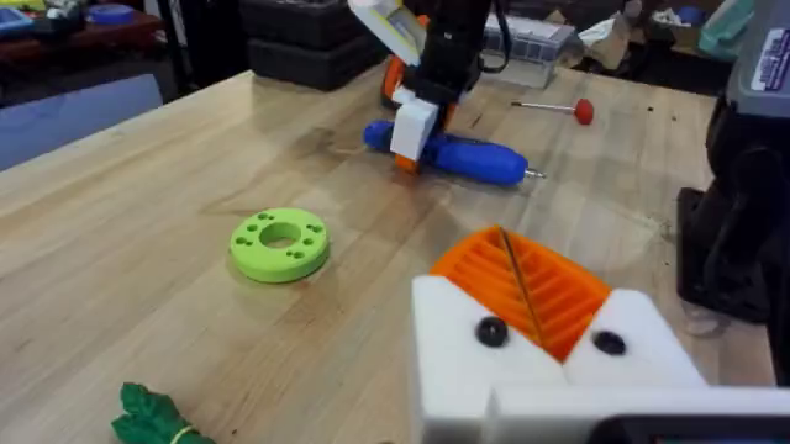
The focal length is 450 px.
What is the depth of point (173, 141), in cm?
58.3
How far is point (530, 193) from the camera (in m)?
0.53
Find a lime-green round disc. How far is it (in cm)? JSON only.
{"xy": [280, 238], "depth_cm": 43.3}
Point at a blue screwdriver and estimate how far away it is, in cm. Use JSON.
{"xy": [482, 160], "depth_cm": 51.4}
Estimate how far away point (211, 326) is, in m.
0.35
